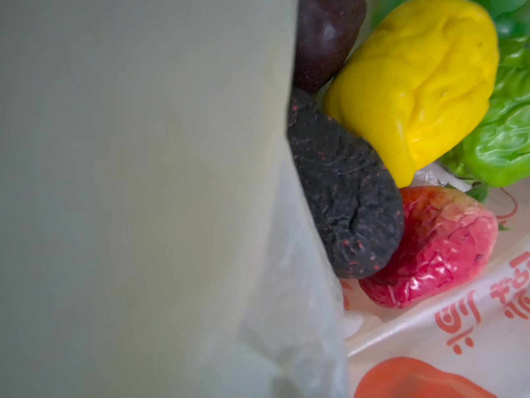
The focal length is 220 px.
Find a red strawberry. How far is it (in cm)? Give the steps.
Pixel: (451, 230)
Edges: (408, 305), (459, 191)
Span in the image = sqrt((459 - 408)**2 + (305 - 191)**2) = 125 px
Real span ~ 5.9 cm
Depth = focal length * real span / span in the image = 220 * 5.9 / 125 = 10.4 cm
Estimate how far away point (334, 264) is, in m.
0.09
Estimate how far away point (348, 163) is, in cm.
9.1
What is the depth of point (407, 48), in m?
0.09
